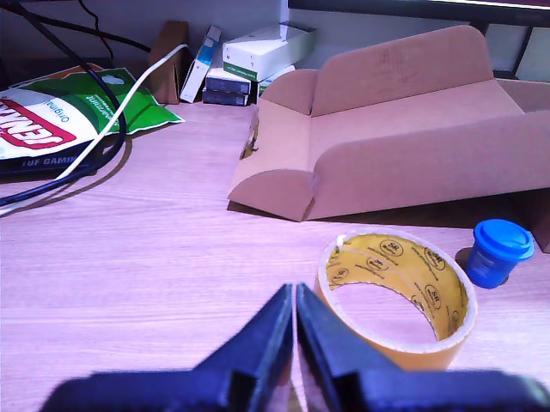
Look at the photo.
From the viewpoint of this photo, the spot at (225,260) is 28 centimetres away.
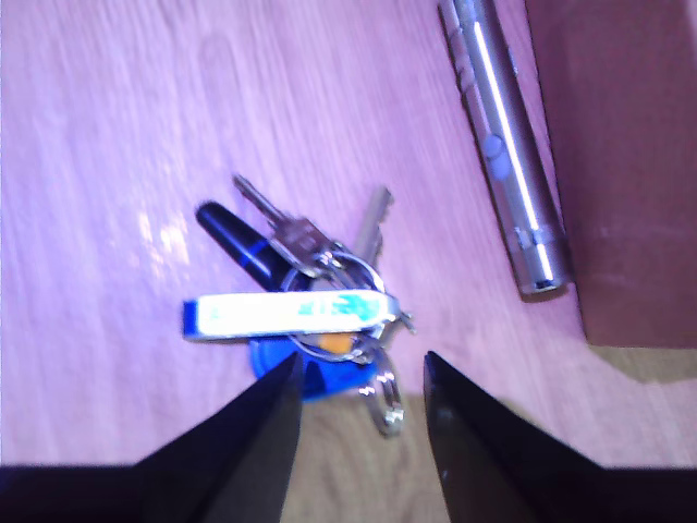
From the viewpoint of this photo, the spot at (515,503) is 8 centimetres away.
